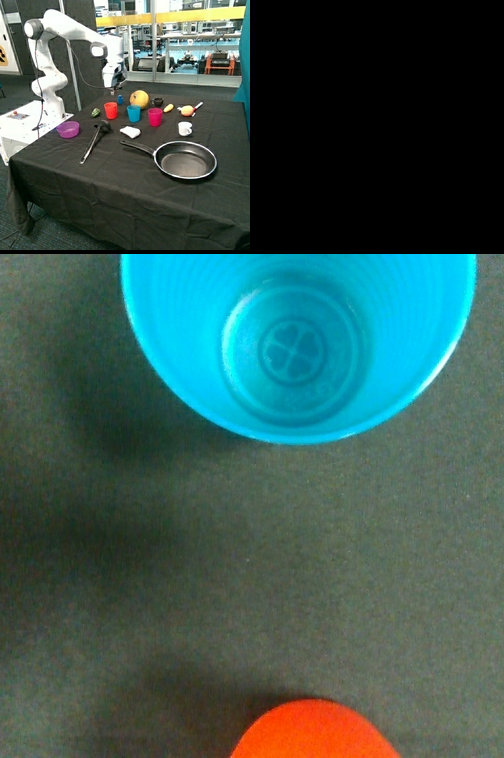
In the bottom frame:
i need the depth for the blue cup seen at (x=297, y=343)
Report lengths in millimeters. It's about 220 millimeters away.
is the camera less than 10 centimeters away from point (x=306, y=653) no
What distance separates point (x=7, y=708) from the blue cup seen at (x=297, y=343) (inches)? That's roughly 6.4 inches.
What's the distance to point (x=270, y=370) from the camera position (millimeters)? Somewhere near 220 millimeters.
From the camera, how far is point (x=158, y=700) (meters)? 0.227 meters from the camera.
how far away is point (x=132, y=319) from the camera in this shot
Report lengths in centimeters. I'd estimate 14.1 centimeters.
